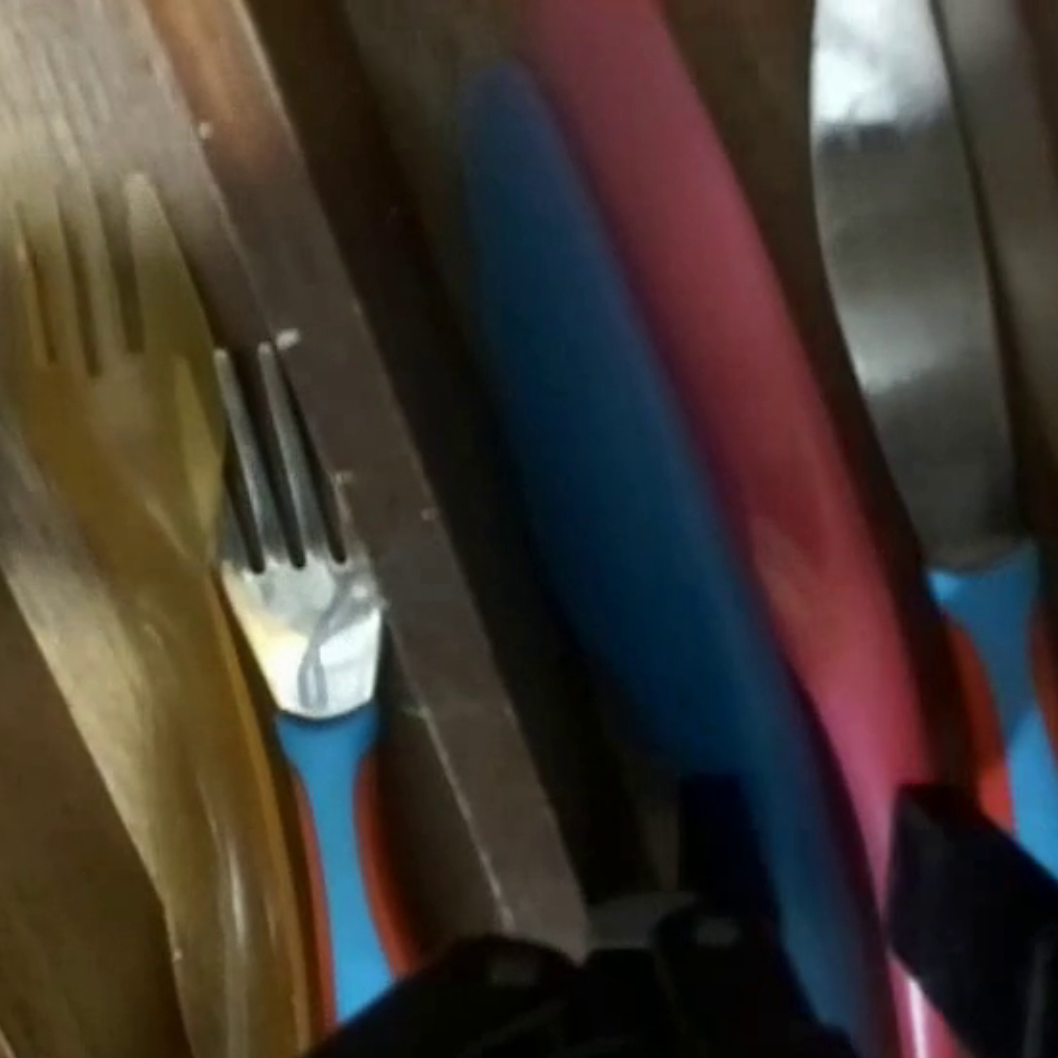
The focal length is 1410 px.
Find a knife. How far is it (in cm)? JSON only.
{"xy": [893, 189], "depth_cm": 15.4}
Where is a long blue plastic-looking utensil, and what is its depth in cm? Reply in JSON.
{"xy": [628, 534], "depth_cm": 15.6}
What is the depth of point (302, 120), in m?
0.13
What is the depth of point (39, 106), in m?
0.17
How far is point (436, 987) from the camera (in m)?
0.12
